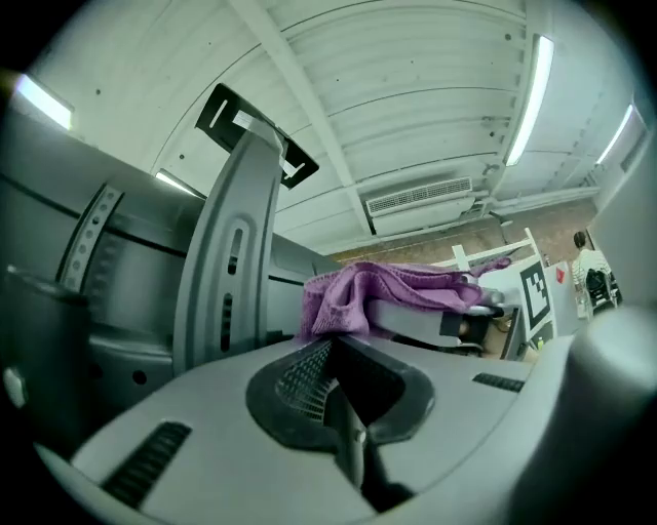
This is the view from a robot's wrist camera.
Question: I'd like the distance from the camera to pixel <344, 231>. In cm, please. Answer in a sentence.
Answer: In this image, the depth of pixel <344, 231> is roughly 258.2 centimetres.

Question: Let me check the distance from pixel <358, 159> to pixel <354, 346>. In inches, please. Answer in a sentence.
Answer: A straight line from pixel <358, 159> to pixel <354, 346> would be 67.3 inches long.

